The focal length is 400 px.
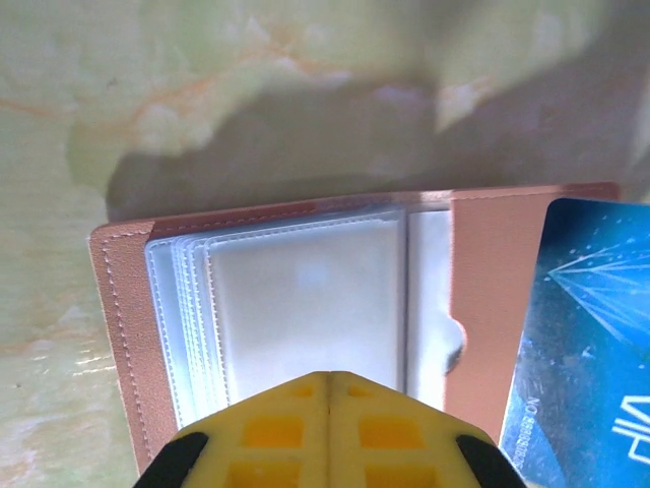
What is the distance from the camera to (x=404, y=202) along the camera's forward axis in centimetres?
12.2

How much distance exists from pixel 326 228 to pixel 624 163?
13.5cm

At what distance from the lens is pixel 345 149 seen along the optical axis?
0.118m

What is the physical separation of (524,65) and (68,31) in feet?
0.432

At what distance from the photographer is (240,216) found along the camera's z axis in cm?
11.0

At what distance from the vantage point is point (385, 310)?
11.9cm

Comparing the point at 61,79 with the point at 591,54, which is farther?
the point at 591,54

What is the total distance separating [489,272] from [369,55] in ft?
0.252

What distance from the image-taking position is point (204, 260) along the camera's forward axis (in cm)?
9.9

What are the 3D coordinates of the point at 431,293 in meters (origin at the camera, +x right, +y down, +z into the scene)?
(0.033, 0.016, 0.125)

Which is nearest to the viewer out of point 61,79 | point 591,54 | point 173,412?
point 61,79

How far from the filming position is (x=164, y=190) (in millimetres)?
103

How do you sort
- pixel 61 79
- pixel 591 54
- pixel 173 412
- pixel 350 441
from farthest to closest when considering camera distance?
pixel 591 54
pixel 173 412
pixel 61 79
pixel 350 441

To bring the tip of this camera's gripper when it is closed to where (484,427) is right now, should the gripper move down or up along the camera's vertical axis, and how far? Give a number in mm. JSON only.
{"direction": "down", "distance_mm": 38}

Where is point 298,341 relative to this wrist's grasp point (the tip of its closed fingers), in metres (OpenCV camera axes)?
(-0.009, -0.003, 0.017)

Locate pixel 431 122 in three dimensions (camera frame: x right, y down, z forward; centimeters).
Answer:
(3.3, -3.8, 12.5)

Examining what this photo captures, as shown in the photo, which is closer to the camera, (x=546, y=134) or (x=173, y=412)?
(x=173, y=412)

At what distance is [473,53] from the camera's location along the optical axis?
124 millimetres

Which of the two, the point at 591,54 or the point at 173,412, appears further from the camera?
the point at 591,54

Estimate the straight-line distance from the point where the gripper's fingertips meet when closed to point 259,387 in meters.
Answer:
0.028

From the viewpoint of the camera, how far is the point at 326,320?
113mm

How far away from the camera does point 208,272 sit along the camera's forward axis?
100 mm

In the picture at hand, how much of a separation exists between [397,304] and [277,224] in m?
0.044

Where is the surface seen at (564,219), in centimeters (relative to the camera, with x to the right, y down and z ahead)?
(5.4, -0.6, 8.9)

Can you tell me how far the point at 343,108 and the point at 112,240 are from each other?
71 millimetres

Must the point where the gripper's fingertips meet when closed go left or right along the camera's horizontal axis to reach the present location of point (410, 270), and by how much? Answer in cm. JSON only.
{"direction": "right", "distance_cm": 2.5}

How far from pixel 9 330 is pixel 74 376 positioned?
2.0cm
